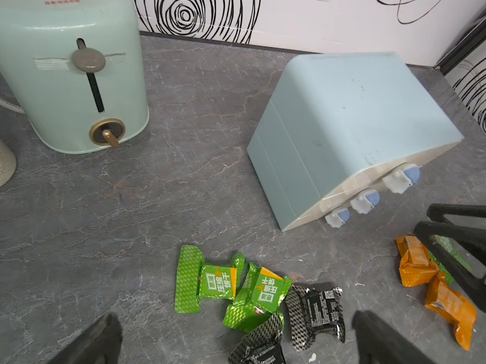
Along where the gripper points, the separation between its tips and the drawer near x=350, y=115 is 169 millimeters.
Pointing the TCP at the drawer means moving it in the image up.
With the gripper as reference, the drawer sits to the right.
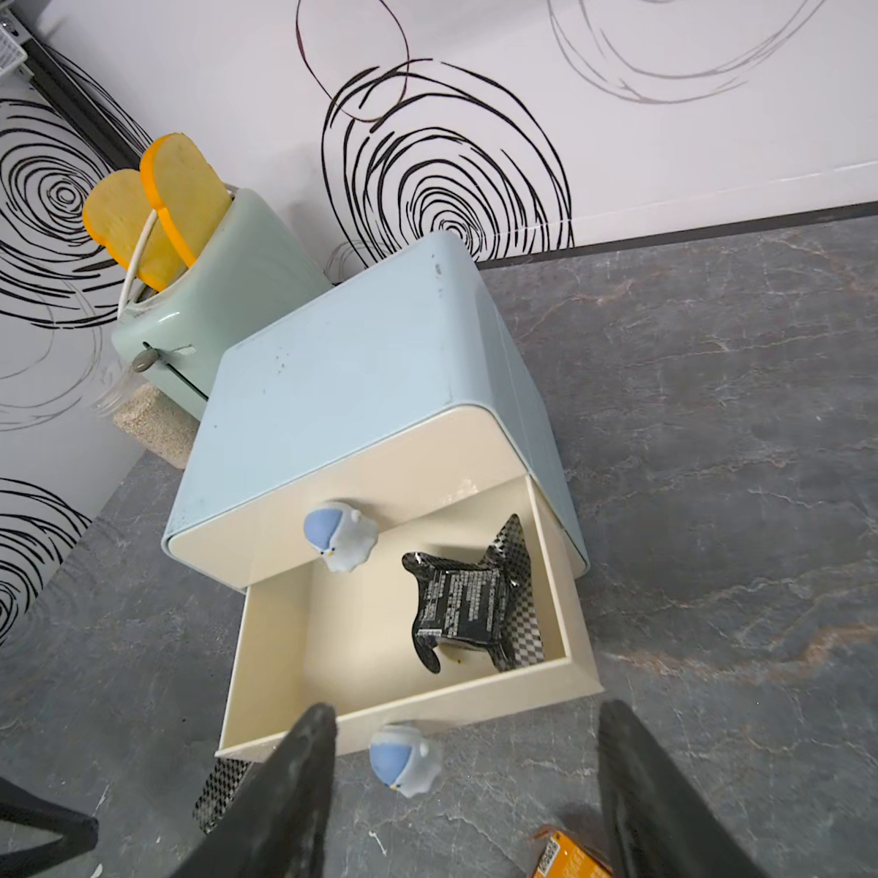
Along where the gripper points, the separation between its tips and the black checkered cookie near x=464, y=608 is 116 millimeters.
